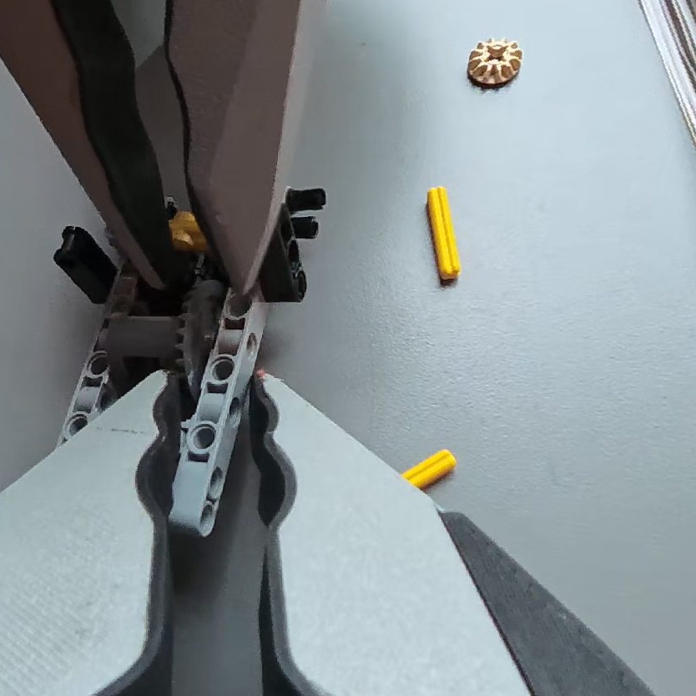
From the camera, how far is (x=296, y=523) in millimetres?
91

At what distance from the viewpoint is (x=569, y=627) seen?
0.080 meters

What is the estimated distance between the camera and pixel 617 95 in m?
0.188

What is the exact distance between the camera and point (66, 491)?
0.090m

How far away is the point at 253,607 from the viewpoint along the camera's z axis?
139 mm

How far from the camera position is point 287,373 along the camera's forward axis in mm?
162

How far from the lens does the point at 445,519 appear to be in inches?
3.78

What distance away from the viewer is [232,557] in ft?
0.473
